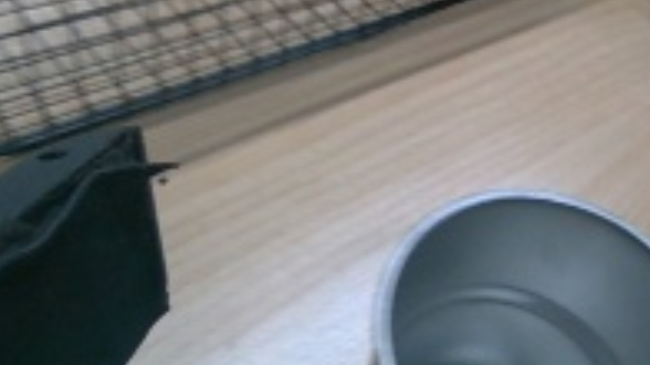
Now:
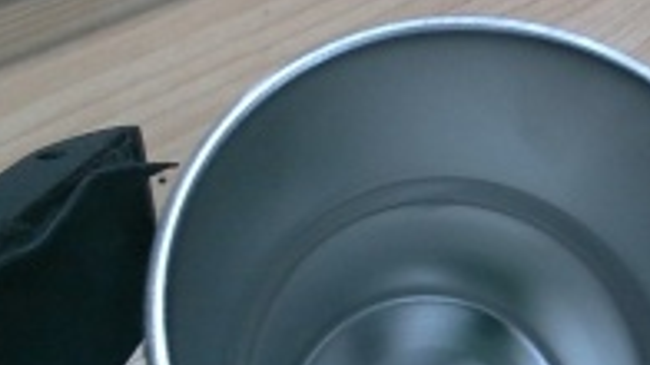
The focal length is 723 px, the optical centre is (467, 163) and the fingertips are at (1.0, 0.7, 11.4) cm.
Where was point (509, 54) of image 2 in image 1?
[544, 211]
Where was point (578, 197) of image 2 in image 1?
[576, 300]
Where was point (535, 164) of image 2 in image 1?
[549, 277]
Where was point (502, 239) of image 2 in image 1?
[519, 328]
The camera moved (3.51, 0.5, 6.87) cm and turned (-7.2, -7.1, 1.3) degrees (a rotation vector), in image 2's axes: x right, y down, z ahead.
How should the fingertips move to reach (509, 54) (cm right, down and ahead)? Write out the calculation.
In image 1: (544, 211)
Lens distortion: small
Corrected for the turn = (544, 211) rotated by (7.2, 7.1, -1.3) degrees = (636, 117)
Disparity in x = 636 - 509 = 127 px
Pixels from centre = 636 - 467 = 169 px
Depth = (focal length × move right - pixels from centre × move ahead) / disparity = (723 × 3.51 - 169 × 6.87) / 127 = (2537.73 - 1161.03) / 127 = 1376.7 / 127 = 10.8 cm
Right of the camera = (x - centre x) × depth / focal length = (509 - 467) × 10.8 / 723 = 0.6 cm
Down from the camera = (y - centre y) × depth / focal length = (54 - 163) × 10.8 / 723 = -1.6 cm
From the fingertips = (right, down, depth) - fingertips = (0.6, -1.6, 10.8) - (1.0, 0.7, 11.4) = (-0.4, -2.3, -0.6) cm
Between the fingers? no
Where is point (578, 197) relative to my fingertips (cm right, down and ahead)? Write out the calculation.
In image 1: (576, 300)
Lens distortion: small
Corrected for the turn = (576, 300) rotated by (7.2, 7.1, -1.3) degrees = (670, 206)
Disparity in x = 670 - 578 = 92 px
Pixels from centre = 670 - 467 = 203 px
Depth = (focal length × move right - pixels from centre × move ahead) / disparity = (723 × 3.51 - 203 × 6.87) / 92 = (2537.73 - 1394.61) / 92 = 1143.12 / 92 = 12.4 cm
Right of the camera = (x - centre x) × depth / focal length = (578 - 467) × 12.4 / 723 = 1.9 cm
Down from the camera = (y - centre y) × depth / focal length = (197 - 163) × 12.4 / 723 = 0.6 cm
From the fingertips = (right, down, depth) - fingertips = (1.9, 0.6, 12.4) - (1.0, 0.7, 11.4) = (0.9, -0.1, 1.0) cm
Between the fingers? maybe
